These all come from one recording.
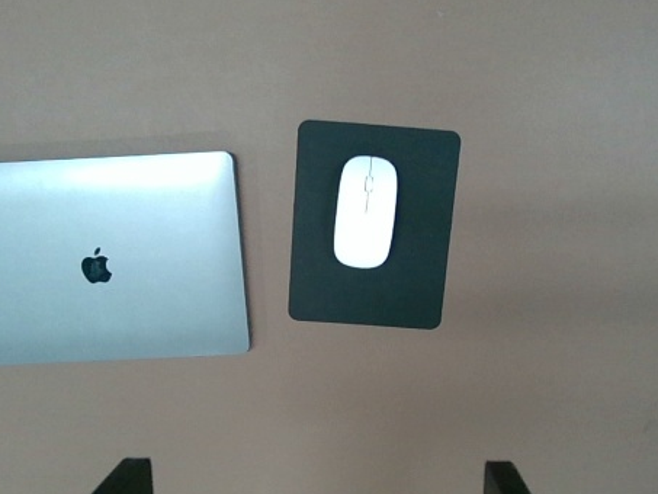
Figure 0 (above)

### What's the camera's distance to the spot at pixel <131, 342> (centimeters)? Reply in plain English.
It's about 60.9 cm away.

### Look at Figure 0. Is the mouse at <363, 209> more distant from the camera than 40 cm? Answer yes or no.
Yes.

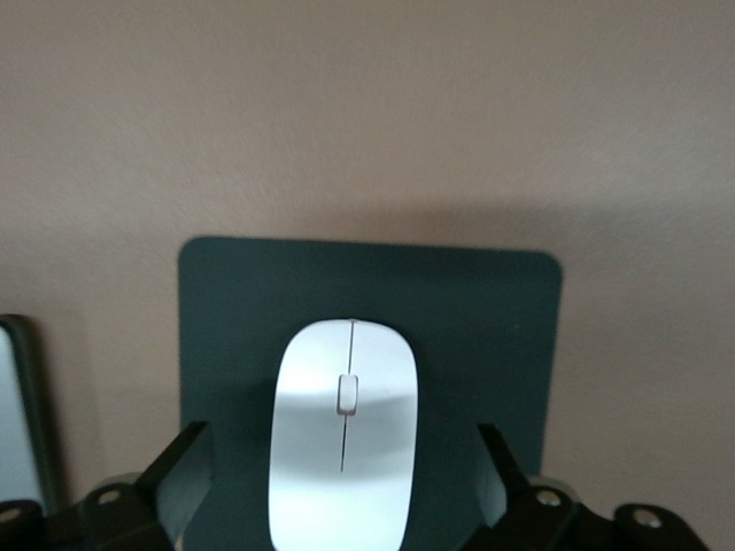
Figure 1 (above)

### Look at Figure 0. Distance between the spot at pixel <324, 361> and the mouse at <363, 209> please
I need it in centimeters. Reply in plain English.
Just about 17.5 cm.

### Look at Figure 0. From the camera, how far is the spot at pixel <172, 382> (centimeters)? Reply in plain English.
It's roughly 62.2 cm from the lens.

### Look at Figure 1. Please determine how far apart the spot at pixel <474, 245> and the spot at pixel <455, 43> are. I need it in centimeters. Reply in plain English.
Estimated: 8.2 cm.

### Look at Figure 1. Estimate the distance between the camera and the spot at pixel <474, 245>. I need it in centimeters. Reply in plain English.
Around 18.8 cm.

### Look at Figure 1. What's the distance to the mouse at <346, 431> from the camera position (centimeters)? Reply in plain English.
Approximately 17.3 cm.

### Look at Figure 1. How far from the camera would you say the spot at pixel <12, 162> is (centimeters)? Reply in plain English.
About 17.7 cm from the camera.

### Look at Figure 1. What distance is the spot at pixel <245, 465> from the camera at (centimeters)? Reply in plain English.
It's roughly 19.8 cm from the lens.

